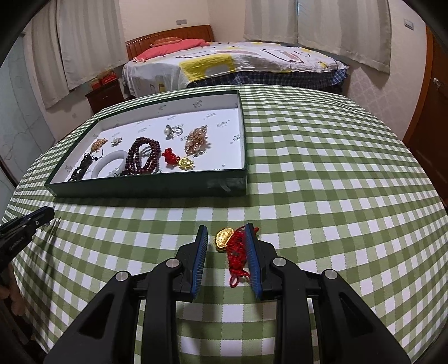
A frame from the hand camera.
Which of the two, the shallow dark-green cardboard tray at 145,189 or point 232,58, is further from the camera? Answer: Point 232,58, I'd say.
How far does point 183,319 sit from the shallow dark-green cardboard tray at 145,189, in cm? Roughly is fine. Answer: It comes to 12 centimetres.
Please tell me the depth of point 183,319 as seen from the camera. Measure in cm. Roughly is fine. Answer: Roughly 10 centimetres from the viewpoint.
